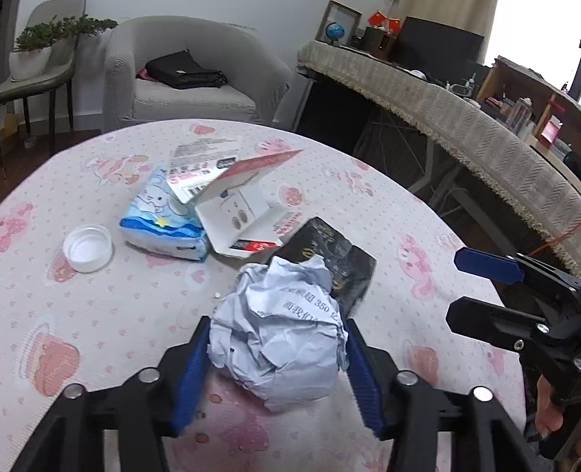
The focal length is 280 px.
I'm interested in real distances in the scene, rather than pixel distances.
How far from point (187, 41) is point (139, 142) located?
1229mm

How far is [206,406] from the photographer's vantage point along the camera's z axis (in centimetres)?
9.8

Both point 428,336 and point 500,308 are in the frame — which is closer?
point 500,308

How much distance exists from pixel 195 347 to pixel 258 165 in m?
0.109

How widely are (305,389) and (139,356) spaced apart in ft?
0.250

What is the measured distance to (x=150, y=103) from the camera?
752mm

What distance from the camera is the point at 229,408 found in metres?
0.101

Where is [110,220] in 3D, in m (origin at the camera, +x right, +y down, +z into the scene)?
(-0.119, -0.012, 0.155)

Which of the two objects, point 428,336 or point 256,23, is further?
point 256,23

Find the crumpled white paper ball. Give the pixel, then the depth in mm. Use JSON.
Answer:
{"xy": [279, 328], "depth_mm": 94}

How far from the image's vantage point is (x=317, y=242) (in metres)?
0.171

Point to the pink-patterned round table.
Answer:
(33, 314)

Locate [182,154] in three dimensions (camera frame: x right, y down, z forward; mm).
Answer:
(-65, -51, 154)

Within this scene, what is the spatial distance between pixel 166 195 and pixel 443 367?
0.221 meters

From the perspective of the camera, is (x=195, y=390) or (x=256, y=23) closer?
(x=195, y=390)

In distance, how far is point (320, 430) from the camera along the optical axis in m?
0.105

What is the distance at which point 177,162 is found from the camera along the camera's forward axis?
154 millimetres

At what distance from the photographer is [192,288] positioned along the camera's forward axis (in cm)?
14.1

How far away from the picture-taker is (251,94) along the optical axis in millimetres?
1013
